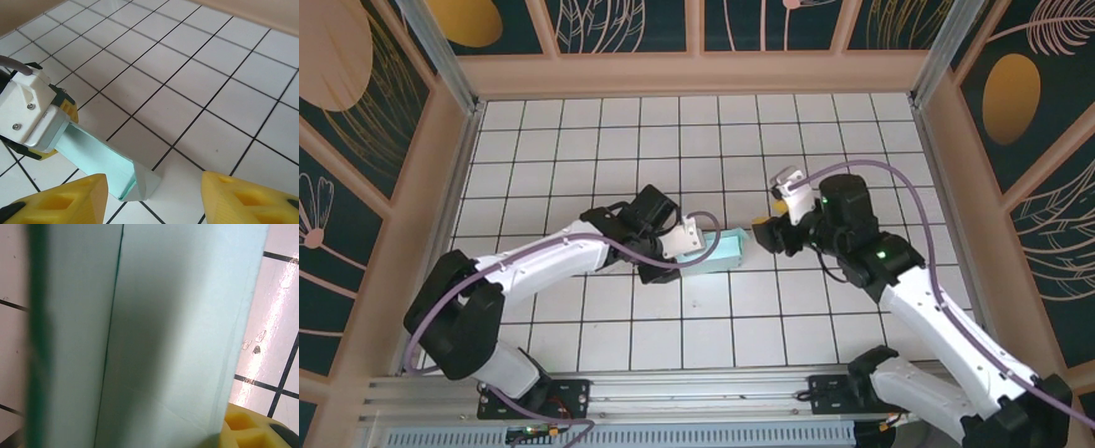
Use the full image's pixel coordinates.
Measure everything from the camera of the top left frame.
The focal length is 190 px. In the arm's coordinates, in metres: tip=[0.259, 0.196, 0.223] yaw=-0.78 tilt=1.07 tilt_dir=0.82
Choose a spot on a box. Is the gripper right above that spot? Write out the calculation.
Box: at (100, 158)
Going straight down, the gripper lands at: (162, 220)
Offset right in the image: about -0.063 m
Offset up in the image: about 0.051 m
Image right, in the arm's axes = (cos(yaw), sin(yaw)) = (cos(-0.78), sin(-0.78)) = (0.711, -0.703)
Image up, in the arm's axes = (-sin(yaw), cos(yaw)) = (0.703, 0.711)
Move = offset right * image right + offset up * image up = -0.063 * (0.711, -0.703) + 0.051 * (0.703, 0.711) = (-0.009, 0.081) m
New position = tip + move = (0.259, 0.196) + (-0.009, 0.081) = (0.250, 0.277) m
Length of the move = sqrt((-0.009)^2 + 0.081^2) = 0.081 m
Lined up (within 0.02 m)? 0.081 >= 0.02, so no
